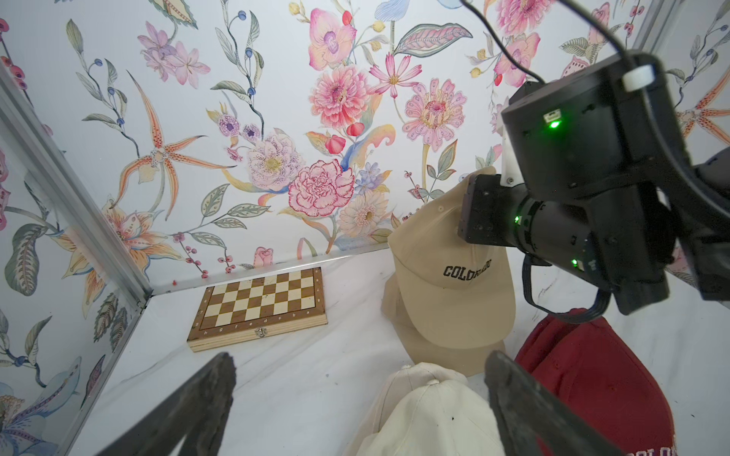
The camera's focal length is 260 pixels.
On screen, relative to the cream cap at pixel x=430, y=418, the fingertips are higher.
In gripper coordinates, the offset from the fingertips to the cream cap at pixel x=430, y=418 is 7 centimeters to the right, 19 centimeters down and 8 centimeters forward.
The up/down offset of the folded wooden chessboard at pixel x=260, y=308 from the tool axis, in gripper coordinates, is 26 centimeters down.
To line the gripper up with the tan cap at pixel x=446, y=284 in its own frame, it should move 12 centimeters to the right and 14 centimeters down.
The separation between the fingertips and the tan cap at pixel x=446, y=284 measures 28 centimeters.
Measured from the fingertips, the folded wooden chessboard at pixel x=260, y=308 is 44 centimeters away.
